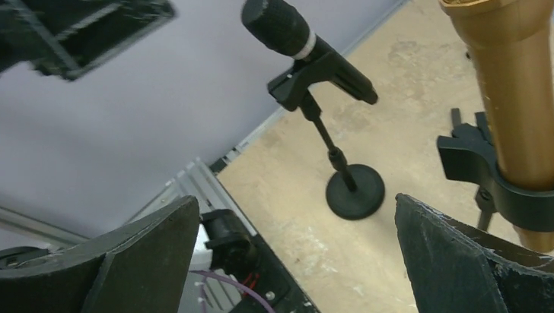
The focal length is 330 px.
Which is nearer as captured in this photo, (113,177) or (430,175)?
(430,175)

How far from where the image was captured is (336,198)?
603mm

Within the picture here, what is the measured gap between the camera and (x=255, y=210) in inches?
26.81

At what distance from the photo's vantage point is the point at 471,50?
0.533 feet

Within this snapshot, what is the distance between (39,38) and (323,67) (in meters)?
0.25

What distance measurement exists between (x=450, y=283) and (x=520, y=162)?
5.55 inches

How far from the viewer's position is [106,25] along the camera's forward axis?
22.1 cm

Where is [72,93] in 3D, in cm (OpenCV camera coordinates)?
(-35.0, -10.7, 58.7)

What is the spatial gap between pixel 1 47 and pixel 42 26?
5.2cm

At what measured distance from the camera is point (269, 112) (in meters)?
0.85

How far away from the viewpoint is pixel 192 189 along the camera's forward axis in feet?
2.54

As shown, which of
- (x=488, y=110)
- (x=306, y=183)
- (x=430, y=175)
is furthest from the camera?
(x=306, y=183)

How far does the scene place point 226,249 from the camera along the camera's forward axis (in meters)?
0.50

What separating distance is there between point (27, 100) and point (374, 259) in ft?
2.04

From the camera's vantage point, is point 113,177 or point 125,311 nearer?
point 125,311

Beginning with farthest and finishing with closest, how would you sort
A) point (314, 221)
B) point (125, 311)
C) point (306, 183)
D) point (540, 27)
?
point (306, 183) > point (314, 221) > point (540, 27) > point (125, 311)

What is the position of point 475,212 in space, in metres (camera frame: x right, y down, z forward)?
(0.317, 0.089, 0.503)

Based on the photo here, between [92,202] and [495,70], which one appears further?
[92,202]

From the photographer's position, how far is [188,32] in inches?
24.97

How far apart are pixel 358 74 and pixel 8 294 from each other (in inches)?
15.52

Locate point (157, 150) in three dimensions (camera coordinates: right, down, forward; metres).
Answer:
(-0.259, -0.012, 0.739)

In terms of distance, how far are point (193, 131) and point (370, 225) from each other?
0.44m

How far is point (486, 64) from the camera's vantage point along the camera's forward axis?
6.29 inches
